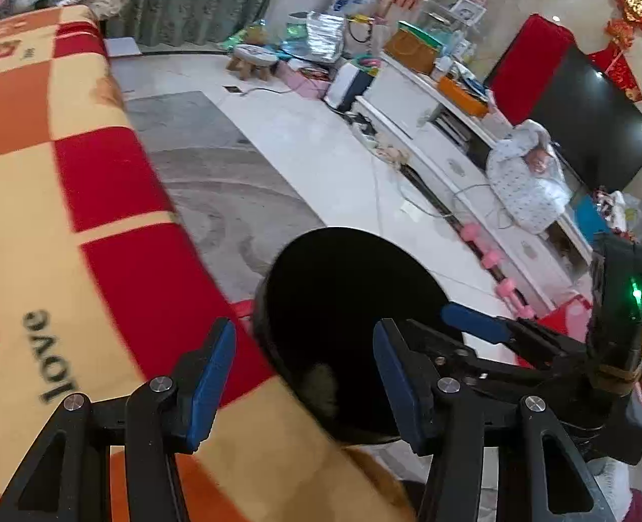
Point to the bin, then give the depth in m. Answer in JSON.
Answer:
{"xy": [338, 285], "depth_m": 0.330}

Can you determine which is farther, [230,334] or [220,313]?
[220,313]

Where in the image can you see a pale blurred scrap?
[321,383]

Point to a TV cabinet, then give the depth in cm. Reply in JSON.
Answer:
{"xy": [454, 159], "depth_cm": 135.4}

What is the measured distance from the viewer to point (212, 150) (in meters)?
1.02

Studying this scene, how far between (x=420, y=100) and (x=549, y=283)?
108.8 centimetres

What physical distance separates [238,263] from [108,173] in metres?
0.60

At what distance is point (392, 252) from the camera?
12.61 inches

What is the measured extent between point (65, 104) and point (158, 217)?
21.7 cm

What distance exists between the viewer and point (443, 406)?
7.2cm

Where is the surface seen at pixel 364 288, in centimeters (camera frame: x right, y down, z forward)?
(4.7, 3.0, 33.6)

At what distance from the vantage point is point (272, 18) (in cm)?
163.8

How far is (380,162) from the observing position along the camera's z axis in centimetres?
149.9

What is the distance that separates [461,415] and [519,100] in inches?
70.70

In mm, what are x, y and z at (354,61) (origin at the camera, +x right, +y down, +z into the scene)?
(217, -1176, 1562)

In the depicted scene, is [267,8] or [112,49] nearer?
[112,49]

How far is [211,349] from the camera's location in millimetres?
95

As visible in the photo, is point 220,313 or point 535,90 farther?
point 535,90

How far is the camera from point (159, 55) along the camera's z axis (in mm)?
1354

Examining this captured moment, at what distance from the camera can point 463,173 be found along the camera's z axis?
1.35m
